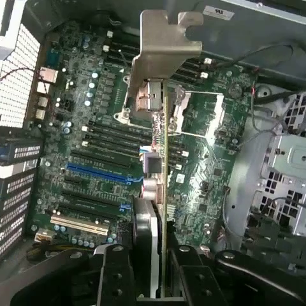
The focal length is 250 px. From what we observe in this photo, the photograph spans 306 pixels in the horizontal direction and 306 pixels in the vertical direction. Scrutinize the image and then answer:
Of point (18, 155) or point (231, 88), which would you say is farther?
point (231, 88)

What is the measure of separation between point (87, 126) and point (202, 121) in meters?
0.169

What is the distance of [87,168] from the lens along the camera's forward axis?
36.4 cm

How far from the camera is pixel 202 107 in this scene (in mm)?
382

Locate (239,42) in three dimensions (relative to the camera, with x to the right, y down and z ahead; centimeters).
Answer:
(10.7, -13.7, 32.1)

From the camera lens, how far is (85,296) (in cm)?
9.5

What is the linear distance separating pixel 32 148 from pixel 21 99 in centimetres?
6.3

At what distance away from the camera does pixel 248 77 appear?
38.8 cm

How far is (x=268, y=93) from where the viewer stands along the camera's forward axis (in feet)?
1.342

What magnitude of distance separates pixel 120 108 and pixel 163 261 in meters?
0.277

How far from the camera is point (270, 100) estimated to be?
0.410m

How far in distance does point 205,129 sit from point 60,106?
21.7cm

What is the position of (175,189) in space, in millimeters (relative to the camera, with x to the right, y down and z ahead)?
(33, 54, 383)

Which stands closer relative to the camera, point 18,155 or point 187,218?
point 18,155

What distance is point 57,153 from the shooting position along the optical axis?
0.360m

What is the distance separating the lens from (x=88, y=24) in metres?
0.354

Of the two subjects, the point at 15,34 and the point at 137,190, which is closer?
the point at 15,34
